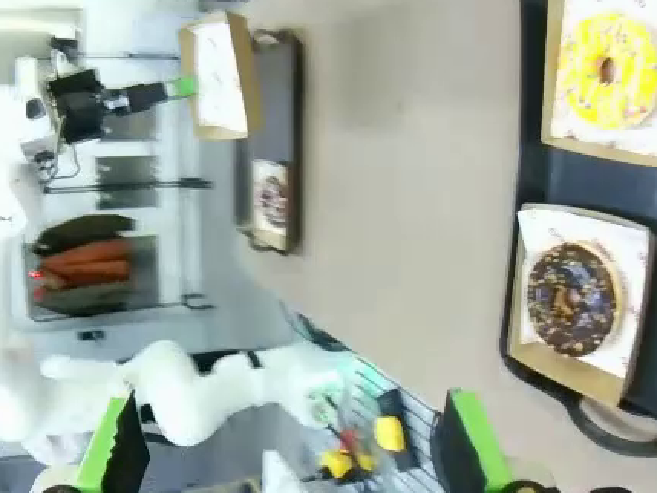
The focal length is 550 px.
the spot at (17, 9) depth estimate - 3.53m
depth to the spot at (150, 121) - 4.21m
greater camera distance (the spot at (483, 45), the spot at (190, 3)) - the spot at (190, 3)
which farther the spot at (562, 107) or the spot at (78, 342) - the spot at (78, 342)
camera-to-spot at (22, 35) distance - 3.59m
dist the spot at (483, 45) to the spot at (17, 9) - 4.24m
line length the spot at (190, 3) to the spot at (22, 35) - 1.37m
